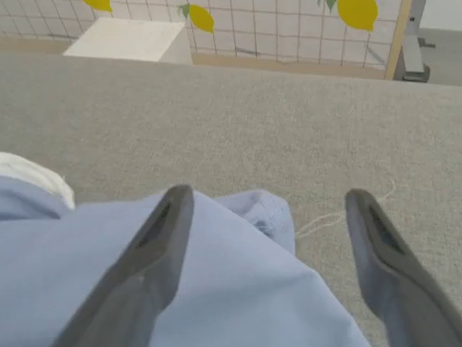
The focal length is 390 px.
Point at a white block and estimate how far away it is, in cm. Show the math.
Pixel: (142, 40)
Edges: (81, 36), (189, 43)
Span in pixels = sqrt((189 - 81)^2 + (43 - 36)^2) = 108 px
Actual span: about 24.0 cm
Depth = focal length * actual span / span in pixels = 390 * 24.0 / 108 = 86.7 cm
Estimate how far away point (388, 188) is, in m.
0.250
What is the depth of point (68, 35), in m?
0.972
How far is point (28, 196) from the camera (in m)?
0.218
